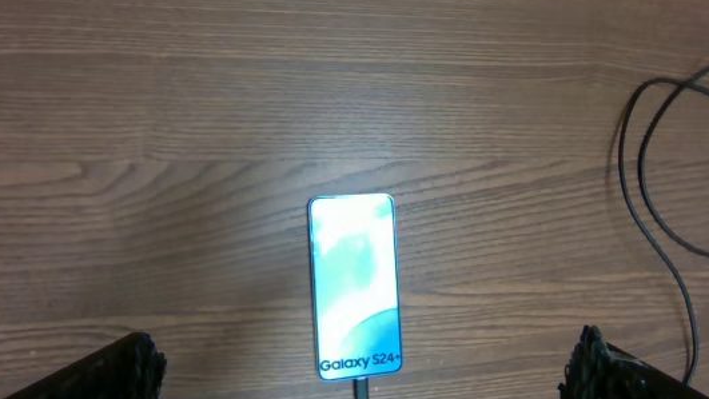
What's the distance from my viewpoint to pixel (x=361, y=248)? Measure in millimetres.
Estimated at 379 millimetres.
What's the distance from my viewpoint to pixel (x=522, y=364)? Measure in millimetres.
Estimated at 411 millimetres.
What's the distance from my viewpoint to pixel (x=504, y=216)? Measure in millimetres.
Estimated at 416 millimetres.
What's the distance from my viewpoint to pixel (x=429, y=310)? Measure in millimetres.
Estimated at 397 millimetres.
